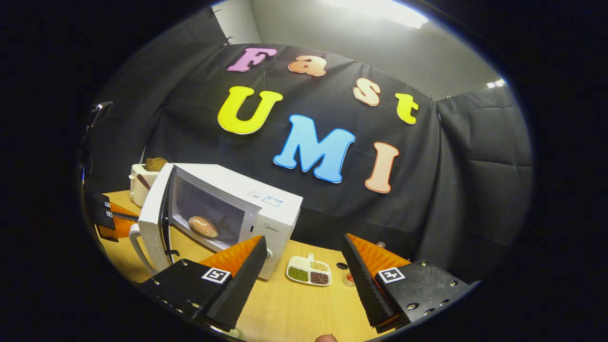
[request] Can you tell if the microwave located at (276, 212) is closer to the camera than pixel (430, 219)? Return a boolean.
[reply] true
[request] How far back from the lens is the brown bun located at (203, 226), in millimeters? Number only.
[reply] 353
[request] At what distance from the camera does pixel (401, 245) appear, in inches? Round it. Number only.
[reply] 26
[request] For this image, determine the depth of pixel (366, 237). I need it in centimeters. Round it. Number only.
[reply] 70
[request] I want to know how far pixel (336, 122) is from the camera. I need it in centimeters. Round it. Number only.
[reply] 71
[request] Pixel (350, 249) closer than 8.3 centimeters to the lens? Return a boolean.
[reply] false
